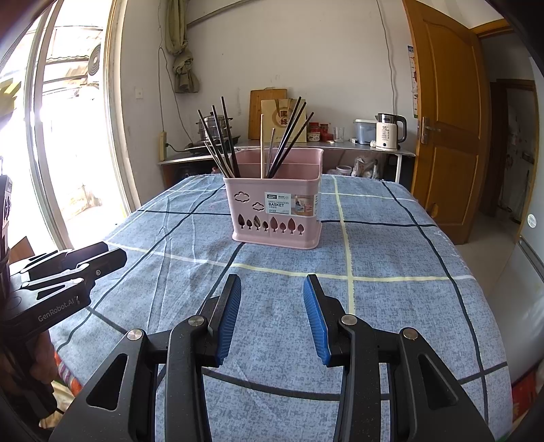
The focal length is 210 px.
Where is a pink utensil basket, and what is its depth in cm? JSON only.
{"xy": [276, 210], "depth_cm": 30.9}
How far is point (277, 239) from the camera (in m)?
0.33
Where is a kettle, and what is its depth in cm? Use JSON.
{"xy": [386, 126], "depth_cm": 101.8}
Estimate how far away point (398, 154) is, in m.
1.07
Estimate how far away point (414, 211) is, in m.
0.39
